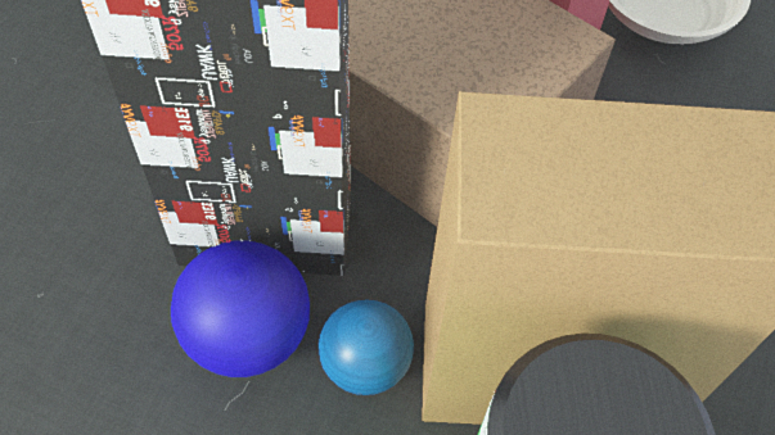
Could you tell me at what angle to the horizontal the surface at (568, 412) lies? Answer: 0°.
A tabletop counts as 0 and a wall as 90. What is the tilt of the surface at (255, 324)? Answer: 43°.
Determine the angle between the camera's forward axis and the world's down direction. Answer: 33°.
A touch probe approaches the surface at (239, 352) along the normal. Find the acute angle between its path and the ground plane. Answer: 26°.
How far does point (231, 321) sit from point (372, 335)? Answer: 6 centimetres.
